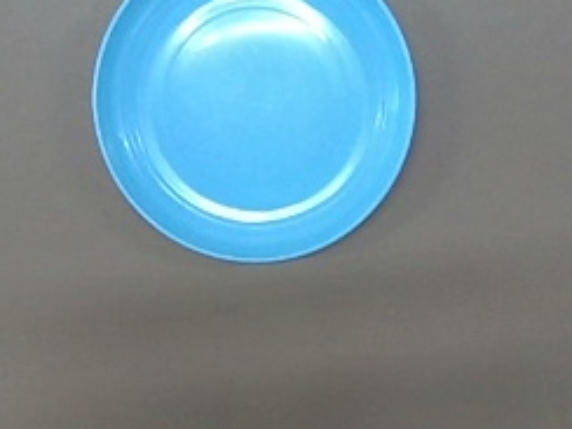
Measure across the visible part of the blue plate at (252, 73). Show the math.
Actual span ≈ 19.6 cm
Edge pixels: (94, 98), (413, 98)
Span in pixels = 413 - 94 = 319 px
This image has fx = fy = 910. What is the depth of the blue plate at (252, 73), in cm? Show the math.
Distance from the camera = focal length · actual span / span in pixels = 910 · 19.6 / 319 = 55.9 cm
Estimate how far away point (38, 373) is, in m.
0.618
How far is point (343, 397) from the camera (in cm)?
61.4
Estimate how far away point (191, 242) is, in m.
0.576
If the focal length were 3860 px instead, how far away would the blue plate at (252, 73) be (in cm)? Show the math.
Distance from the camera = focal length · actual span / span in pixels = 3860 · 19.6 / 319 = 237.2 cm
